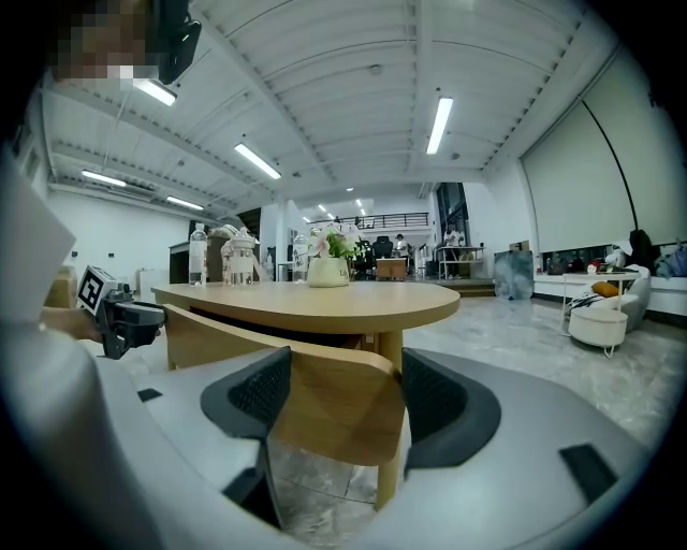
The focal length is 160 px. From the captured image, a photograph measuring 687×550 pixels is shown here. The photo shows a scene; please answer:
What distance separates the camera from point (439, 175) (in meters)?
3.16

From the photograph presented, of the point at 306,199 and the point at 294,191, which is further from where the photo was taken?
the point at 306,199

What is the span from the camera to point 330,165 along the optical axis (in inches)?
128.80

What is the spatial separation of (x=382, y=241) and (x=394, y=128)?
2.51 meters

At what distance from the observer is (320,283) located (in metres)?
0.42

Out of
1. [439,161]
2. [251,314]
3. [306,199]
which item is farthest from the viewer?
[306,199]

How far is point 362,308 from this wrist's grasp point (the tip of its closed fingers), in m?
0.06

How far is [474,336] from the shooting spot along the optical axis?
3.182ft

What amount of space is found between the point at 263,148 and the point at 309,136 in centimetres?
94.1

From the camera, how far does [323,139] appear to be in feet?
7.97

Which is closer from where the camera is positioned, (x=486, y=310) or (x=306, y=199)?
(x=486, y=310)

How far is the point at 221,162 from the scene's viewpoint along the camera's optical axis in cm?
257.2

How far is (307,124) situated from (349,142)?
84.5cm

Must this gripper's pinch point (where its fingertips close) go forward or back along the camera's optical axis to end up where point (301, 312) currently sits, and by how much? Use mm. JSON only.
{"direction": "forward", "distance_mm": 39}

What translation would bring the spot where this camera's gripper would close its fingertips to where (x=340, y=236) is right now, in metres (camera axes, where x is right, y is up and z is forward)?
(-0.003, 0.147, 0.320)

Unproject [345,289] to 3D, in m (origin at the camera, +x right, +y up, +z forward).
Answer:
(0.001, -0.038, 0.351)

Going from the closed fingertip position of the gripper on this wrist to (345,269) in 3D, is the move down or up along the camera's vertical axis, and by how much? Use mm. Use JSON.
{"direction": "up", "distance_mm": 62}

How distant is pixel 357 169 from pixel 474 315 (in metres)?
3.65

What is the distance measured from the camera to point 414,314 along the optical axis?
0.442 ft

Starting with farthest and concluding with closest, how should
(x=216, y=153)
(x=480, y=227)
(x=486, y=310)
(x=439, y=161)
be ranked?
(x=480, y=227), (x=439, y=161), (x=216, y=153), (x=486, y=310)

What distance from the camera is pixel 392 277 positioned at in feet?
10.62

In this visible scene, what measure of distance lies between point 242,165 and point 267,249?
2.38 meters

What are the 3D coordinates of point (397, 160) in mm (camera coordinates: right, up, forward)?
(1154, 2427, 3034)

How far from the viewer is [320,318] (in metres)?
0.13

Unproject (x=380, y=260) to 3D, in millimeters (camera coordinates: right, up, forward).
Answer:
(730, 237, 3242)

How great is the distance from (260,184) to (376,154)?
3021 mm

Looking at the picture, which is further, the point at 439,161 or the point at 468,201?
the point at 468,201
